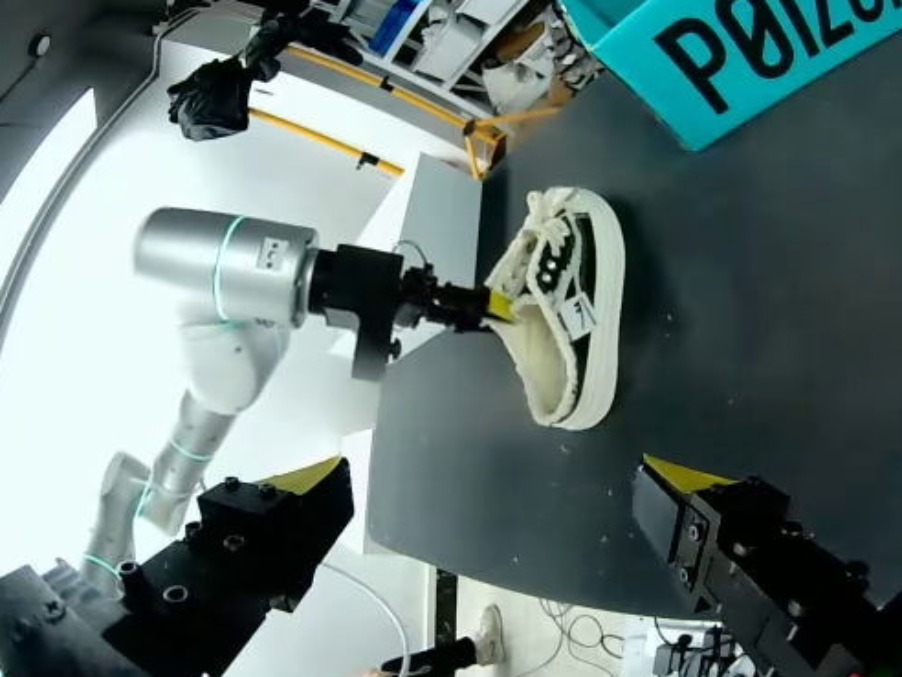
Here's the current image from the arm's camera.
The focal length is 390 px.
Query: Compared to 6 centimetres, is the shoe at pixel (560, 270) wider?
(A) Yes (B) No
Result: (A) Yes
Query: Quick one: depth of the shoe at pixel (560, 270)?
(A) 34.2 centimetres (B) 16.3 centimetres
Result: (A) 34.2 centimetres
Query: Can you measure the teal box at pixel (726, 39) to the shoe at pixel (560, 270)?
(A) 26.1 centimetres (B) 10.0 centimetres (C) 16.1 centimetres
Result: (A) 26.1 centimetres
